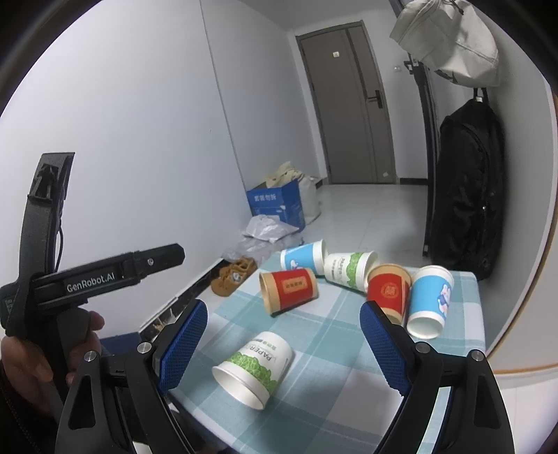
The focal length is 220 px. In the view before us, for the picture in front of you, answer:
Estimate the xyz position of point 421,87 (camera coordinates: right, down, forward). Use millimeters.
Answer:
(566, -637, 574)

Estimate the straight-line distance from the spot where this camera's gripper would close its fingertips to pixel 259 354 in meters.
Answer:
0.116

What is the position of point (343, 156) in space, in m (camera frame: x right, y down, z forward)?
(0.701, -1.002, 2.299)

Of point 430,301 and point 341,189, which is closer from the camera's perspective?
point 430,301

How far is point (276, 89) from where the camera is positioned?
1.621 metres

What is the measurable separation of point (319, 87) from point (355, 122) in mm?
587

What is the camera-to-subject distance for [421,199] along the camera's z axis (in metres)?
1.621

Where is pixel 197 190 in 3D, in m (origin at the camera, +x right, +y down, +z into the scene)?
(-0.469, -0.284, 1.082)

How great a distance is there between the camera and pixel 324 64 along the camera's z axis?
1787 mm

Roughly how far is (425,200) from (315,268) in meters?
1.749

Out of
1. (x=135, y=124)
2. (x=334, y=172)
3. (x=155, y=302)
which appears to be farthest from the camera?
(x=334, y=172)

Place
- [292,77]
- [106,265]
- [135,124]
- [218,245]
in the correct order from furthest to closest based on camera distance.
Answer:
[292,77] → [218,245] → [135,124] → [106,265]

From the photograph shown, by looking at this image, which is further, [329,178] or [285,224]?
[329,178]

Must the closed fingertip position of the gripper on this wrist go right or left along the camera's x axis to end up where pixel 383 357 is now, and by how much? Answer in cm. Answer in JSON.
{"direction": "right", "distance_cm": 4.3}

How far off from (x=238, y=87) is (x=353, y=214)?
1311 mm

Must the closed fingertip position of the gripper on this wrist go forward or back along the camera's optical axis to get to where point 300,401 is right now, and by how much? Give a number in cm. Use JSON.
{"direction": "forward", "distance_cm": 6.5}

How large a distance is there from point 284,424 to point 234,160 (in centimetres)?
137.6

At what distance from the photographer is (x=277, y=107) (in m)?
1.652

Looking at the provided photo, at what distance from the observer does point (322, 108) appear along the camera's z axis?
2.114 metres

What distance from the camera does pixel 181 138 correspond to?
940 millimetres

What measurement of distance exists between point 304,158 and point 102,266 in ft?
7.481

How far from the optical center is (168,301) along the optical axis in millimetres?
964

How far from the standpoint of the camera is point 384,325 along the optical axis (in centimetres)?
8.4

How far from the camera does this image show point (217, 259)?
124.3cm

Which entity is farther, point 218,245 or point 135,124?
point 218,245

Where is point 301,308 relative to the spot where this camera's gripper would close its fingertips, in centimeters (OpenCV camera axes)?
(2.9, 6.9, 20.6)

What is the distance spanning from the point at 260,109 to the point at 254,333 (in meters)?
1.678
